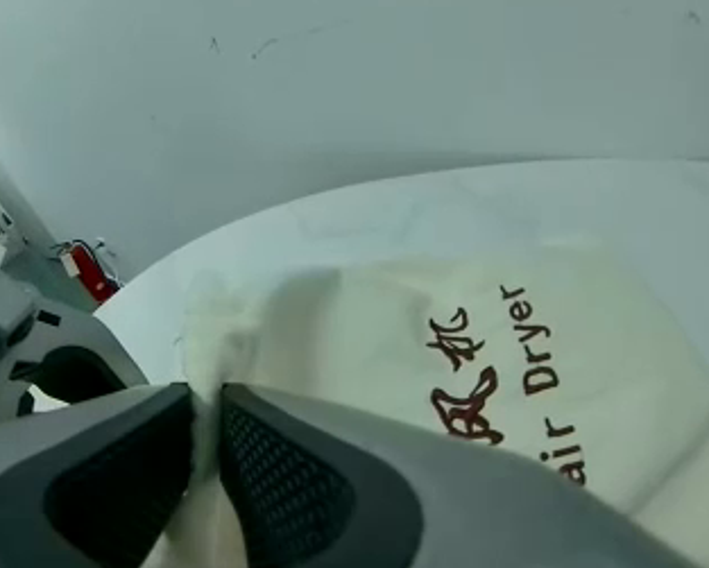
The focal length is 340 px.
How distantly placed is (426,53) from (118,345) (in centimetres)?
35.9

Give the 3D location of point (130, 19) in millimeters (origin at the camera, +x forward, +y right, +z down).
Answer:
(354, -317, -417)

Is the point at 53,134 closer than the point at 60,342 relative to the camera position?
No

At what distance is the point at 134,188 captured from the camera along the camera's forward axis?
0.74 m

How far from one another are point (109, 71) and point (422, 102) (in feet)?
1.89

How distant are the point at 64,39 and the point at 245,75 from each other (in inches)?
19.69

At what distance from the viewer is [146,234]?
2.974ft

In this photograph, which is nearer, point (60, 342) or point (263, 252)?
point (60, 342)

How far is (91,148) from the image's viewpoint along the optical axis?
0.69 m

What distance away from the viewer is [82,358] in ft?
0.46

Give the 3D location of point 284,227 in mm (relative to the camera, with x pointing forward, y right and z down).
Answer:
(390, -78, -64)

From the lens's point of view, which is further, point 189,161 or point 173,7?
point 189,161

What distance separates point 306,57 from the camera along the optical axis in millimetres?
342

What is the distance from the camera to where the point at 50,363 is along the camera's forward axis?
0.404 feet

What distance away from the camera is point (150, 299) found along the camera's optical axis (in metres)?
0.35

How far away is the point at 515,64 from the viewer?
11.19 inches

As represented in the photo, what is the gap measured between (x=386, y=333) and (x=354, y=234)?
0.12 meters
